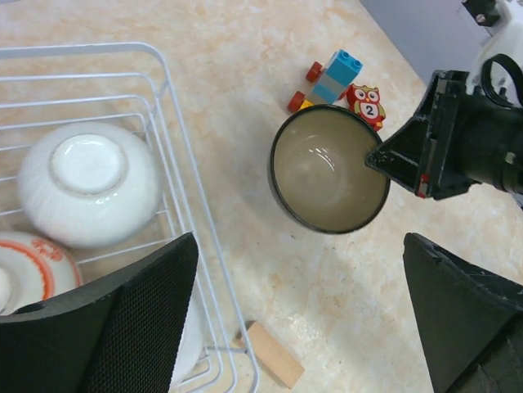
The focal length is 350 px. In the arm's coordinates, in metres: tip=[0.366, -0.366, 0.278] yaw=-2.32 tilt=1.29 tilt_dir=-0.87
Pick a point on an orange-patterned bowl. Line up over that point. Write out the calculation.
Orange-patterned bowl: at (26, 262)
Spot straight below the gripper: (210, 302)
Offset right in the picture ~ -0.149 m
Offset up in the picture ~ 0.016 m
Picture right, in the arm's axes = (cos(yaw), sin(yaw)) = (cos(-2.32), sin(-2.32)) = (-0.681, -0.732)
Picture up, in the arm's axes = (-sin(yaw), cos(yaw)) = (0.732, -0.681)
Move = offset right * picture right + offset up * picture up = -0.149 * (-0.681, -0.732) + 0.016 * (0.732, -0.681) = (0.113, 0.098) m
Goal = tip + move = (0.366, -0.366) + (0.113, 0.098) = (0.479, -0.268) m
Distance to move = sqrt(0.113**2 + 0.098**2) = 0.150 m
Lined up already (within 0.02 m)? 0.150 >= 0.02, so no
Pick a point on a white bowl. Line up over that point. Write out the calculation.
White bowl: at (88, 184)
Spot straight below the gripper: (210, 302)
Offset right in the picture ~ -0.117 m
Offset up in the picture ~ 0.076 m
Picture right, in the arm's axes = (cos(yaw), sin(yaw)) = (cos(-2.32), sin(-2.32)) = (-0.681, -0.732)
Picture up, in the arm's axes = (-sin(yaw), cos(yaw)) = (0.732, -0.681)
Move = offset right * picture right + offset up * picture up = -0.117 * (-0.681, -0.732) + 0.076 * (0.732, -0.681) = (0.135, 0.034) m
Goal = tip + move = (0.366, -0.366) + (0.135, 0.034) = (0.501, -0.332) m
Distance to move = sqrt(0.135**2 + 0.034**2) = 0.139 m
Lined up already (within 0.02 m)? 0.139 >= 0.02, so no
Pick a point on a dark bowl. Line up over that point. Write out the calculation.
Dark bowl: at (329, 167)
Spot straight below the gripper: (210, 302)
Offset right in the picture ~ 0.101 m
Offset up in the picture ~ 0.136 m
Picture right, in the arm's axes = (cos(yaw), sin(yaw)) = (cos(-2.32), sin(-2.32)) = (-0.681, -0.732)
Picture up, in the arm's axes = (-sin(yaw), cos(yaw)) = (0.732, -0.681)
Move = offset right * picture right + offset up * picture up = 0.101 * (-0.681, -0.732) + 0.136 * (0.732, -0.681) = (0.031, -0.167) m
Goal = tip + move = (0.366, -0.366) + (0.031, -0.167) = (0.397, -0.533) m
Distance to move = sqrt(0.031**2 + (-0.167)**2) = 0.170 m
Lined up already (within 0.02 m)? 0.170 >= 0.02, so no
